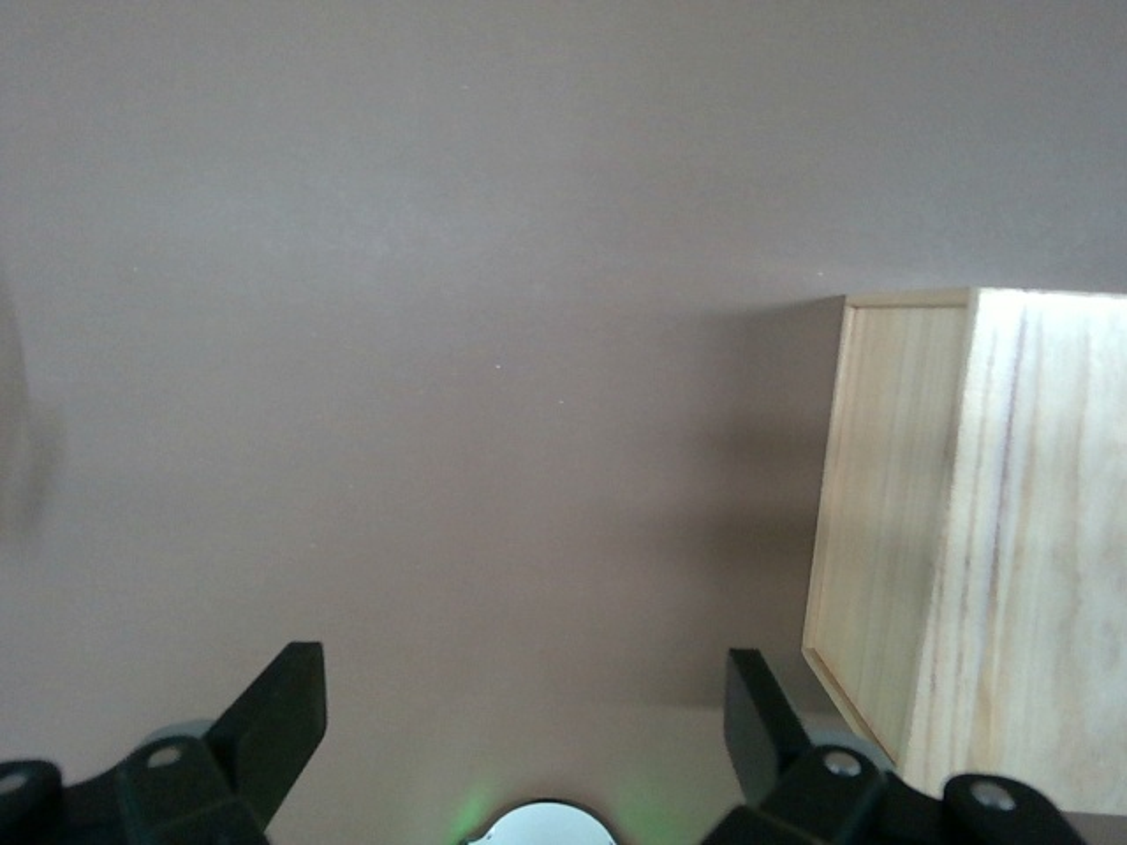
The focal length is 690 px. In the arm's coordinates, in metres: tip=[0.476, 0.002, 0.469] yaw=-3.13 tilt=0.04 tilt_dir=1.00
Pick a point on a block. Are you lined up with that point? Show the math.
Block: pixel (964, 638)
Spot straight below the gripper: (571, 432)
Offset right in the image: about 0.257 m
Offset up in the image: about -0.112 m
Image right, in the arm's axes = (cos(yaw), sin(yaw)) = (cos(-3.13), sin(-3.13)) = (-1.000, -0.012)
Image up, in the arm's axes = (-sin(yaw), cos(yaw)) = (0.012, -1.000)
Move = offset right * image right + offset up * image up = 0.257 * (-1.000, -0.012) + (-0.112) * (0.012, -1.000) = (-0.258, 0.109) m
Target = tip + move = (0.476, 0.002) + (-0.258, 0.109) = (0.218, 0.111) m
Distance to move = sqrt((-0.258)^2 + 0.109^2) = 0.280 m
Lined up (within 0.02 m)? 0.280 >= 0.02, so no
